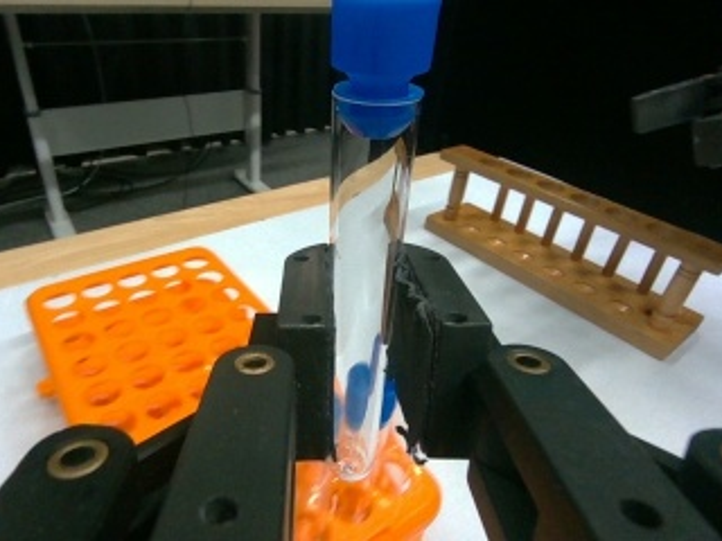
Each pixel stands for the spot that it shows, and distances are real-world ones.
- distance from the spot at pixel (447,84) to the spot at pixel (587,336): 48.5 inches.
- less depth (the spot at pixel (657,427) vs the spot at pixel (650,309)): The spot at pixel (657,427).
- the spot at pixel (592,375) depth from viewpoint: 14.2 inches.
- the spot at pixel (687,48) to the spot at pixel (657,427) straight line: 34.1 inches.
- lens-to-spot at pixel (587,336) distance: 15.7 inches.
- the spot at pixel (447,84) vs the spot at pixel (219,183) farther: The spot at pixel (219,183).
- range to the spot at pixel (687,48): 36.4 inches.
